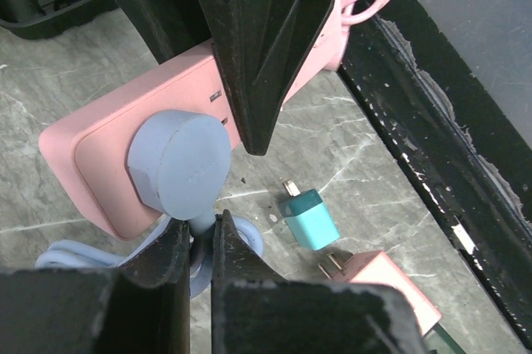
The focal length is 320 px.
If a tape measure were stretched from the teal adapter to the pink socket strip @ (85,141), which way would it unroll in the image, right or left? left
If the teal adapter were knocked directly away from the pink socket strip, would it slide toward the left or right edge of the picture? right
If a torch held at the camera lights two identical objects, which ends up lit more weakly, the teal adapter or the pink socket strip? the teal adapter
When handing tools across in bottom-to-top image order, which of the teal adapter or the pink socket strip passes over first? the teal adapter
